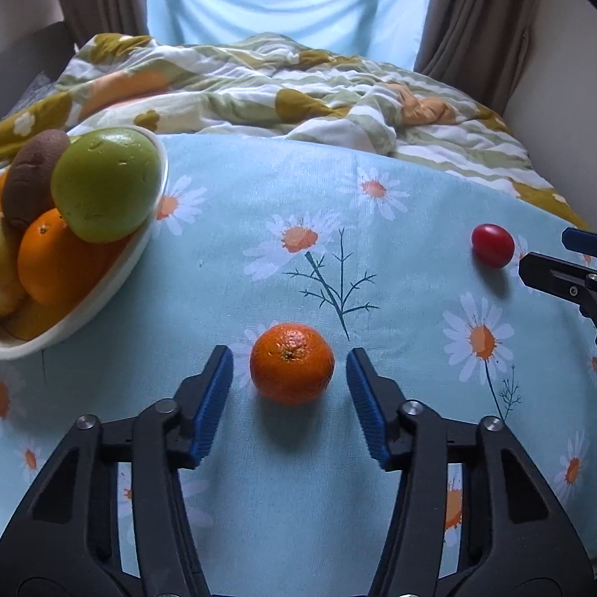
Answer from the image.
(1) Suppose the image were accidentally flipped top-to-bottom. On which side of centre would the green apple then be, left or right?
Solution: Left
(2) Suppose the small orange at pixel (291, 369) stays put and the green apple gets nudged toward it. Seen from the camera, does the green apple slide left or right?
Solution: Right
